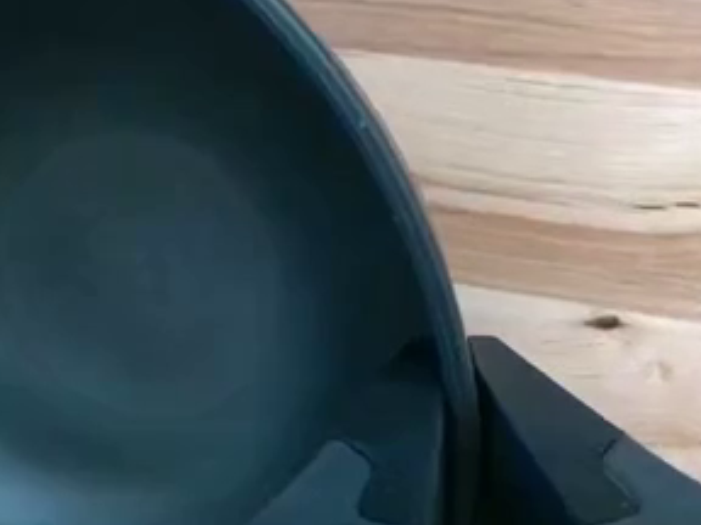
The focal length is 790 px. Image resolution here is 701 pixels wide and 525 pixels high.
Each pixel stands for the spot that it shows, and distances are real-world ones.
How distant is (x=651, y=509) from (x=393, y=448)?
0.91 inches

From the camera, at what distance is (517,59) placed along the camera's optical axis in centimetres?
15.3

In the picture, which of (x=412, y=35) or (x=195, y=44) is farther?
(x=412, y=35)

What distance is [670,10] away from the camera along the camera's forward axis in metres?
0.144

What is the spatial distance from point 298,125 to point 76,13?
0.037 m

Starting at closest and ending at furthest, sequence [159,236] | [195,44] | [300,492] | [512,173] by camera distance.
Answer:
[300,492] < [195,44] < [159,236] < [512,173]

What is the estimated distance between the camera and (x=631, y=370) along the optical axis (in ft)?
0.535

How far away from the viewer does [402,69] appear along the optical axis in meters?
0.159

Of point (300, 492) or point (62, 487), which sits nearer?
point (300, 492)

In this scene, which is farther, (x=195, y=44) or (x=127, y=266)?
(x=127, y=266)

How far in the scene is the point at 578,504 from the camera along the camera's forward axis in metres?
0.063

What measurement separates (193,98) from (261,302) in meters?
0.036

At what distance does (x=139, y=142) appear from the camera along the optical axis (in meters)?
0.132

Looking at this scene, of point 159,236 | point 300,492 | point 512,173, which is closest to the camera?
point 300,492

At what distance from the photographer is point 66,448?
0.150m

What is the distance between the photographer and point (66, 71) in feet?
0.413

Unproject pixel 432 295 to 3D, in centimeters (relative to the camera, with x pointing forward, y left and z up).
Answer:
(8.8, -0.9, -0.4)

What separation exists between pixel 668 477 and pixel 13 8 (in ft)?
0.356

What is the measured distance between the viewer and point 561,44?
150 mm

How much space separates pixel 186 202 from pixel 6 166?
0.032 m

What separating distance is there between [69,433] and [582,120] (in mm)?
114

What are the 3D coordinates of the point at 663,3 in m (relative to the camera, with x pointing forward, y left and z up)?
(0.144, -0.059, 0.049)

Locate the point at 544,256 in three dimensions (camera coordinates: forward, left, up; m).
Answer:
(0.161, -0.040, 0.001)
